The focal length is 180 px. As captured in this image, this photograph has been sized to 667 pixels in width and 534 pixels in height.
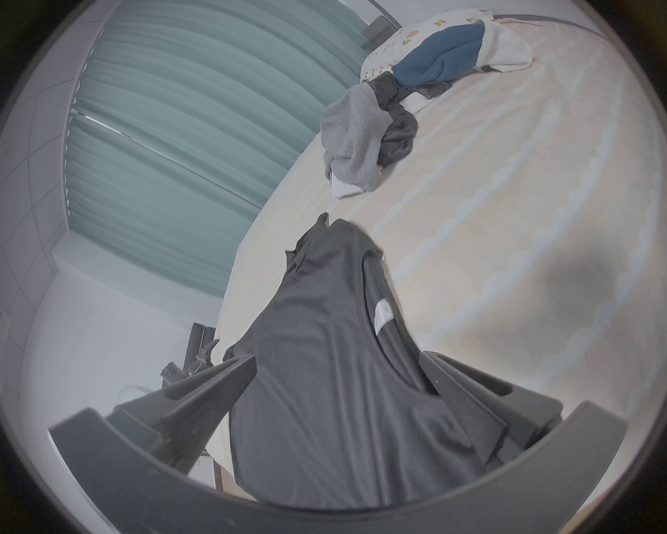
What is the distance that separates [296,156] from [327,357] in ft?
4.834

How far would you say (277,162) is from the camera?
1.274m

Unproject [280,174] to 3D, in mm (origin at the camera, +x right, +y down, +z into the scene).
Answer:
(-431, -765, 1351)

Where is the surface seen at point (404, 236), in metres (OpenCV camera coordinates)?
(0.085, -0.037, 0.204)

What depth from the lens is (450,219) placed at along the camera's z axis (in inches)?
6.50

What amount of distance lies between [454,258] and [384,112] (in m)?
0.262

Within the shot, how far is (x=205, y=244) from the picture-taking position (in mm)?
1677

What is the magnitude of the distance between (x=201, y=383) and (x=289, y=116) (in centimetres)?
152.5

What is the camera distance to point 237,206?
1471 mm

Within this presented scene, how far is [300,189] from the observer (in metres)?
0.627

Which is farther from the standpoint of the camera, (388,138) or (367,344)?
(388,138)

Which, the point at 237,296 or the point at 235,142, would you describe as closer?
the point at 237,296

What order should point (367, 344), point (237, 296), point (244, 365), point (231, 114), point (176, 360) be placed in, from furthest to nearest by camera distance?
1. point (176, 360)
2. point (231, 114)
3. point (237, 296)
4. point (367, 344)
5. point (244, 365)

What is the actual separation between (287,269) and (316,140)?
0.830 meters

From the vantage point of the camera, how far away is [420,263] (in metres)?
0.176

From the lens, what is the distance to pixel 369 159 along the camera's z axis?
24.5 cm

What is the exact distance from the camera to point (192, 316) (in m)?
1.950

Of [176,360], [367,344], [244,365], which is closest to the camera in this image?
[244,365]

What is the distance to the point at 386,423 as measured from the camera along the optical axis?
129 mm

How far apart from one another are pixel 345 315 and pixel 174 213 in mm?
1995

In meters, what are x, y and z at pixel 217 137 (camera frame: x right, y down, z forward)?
(-0.867, -0.981, 1.024)

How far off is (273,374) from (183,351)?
100.24 inches

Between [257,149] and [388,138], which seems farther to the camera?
[257,149]
